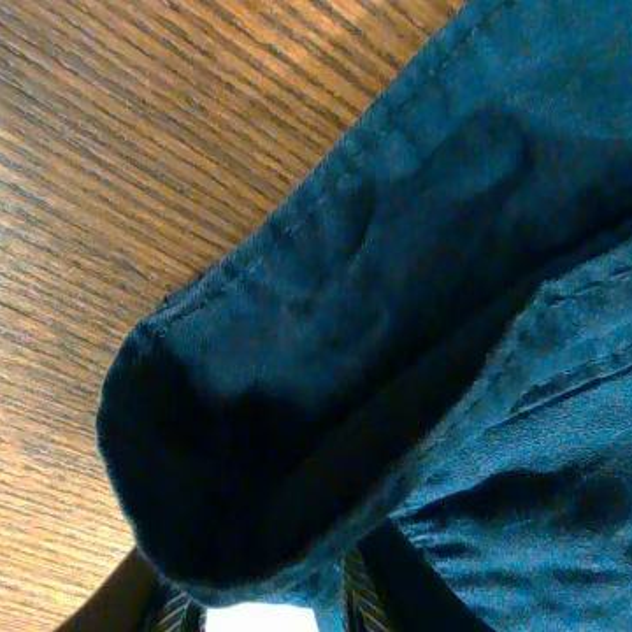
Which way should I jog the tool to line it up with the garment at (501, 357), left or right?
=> right
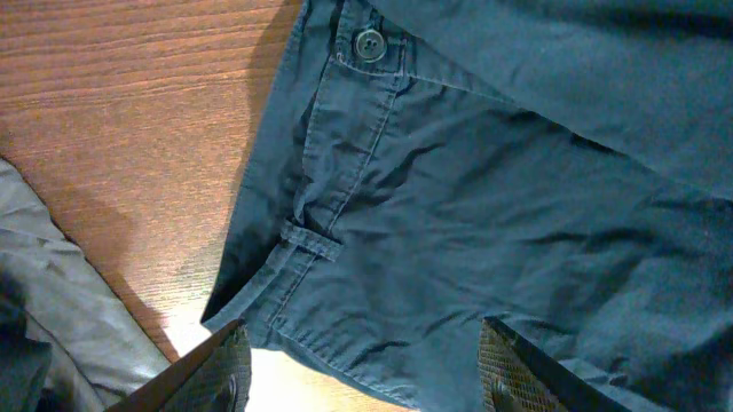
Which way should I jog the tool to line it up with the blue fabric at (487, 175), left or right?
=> right
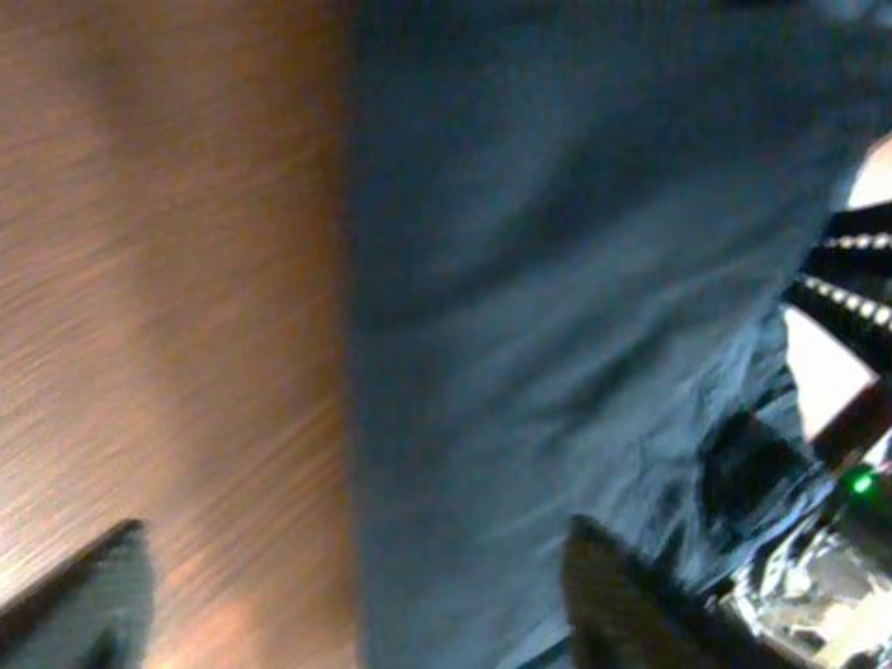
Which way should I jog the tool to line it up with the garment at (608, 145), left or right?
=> right
